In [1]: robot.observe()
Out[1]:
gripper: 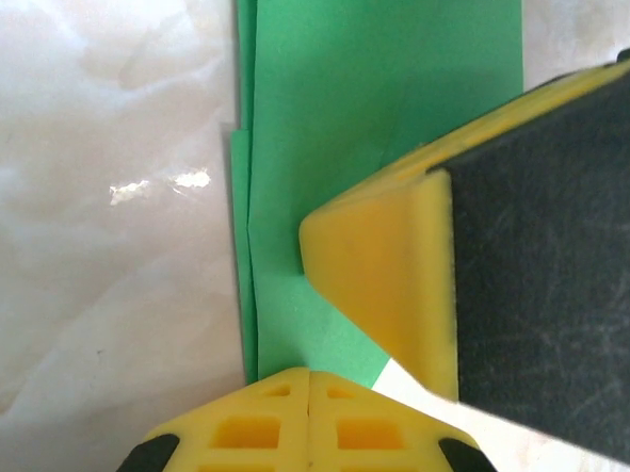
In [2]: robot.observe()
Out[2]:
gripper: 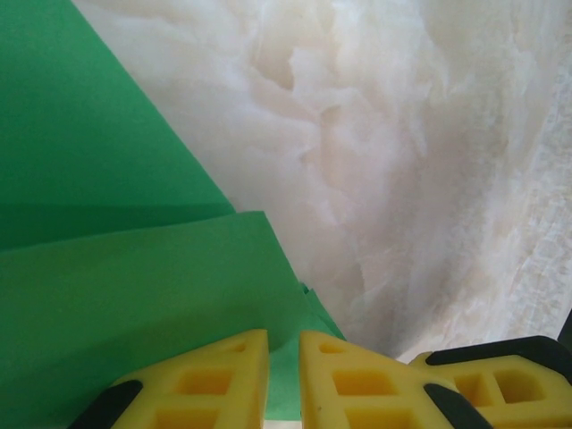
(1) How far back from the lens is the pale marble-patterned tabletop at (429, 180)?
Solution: 13.7 centimeters
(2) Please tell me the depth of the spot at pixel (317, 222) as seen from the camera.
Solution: 10.0 centimeters
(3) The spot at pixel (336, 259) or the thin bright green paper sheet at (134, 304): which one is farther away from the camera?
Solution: The spot at pixel (336, 259)
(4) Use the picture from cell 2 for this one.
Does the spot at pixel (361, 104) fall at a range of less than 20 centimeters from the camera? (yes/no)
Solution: Yes
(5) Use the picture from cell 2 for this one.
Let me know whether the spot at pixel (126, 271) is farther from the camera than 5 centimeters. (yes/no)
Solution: Yes
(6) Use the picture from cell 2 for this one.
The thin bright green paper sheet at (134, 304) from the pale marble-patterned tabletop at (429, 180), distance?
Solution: 11.6 centimeters
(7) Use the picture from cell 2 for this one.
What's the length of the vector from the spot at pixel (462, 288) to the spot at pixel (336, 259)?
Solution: 10.8 centimeters
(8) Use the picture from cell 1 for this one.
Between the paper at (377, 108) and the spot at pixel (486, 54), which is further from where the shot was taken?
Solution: The spot at pixel (486, 54)
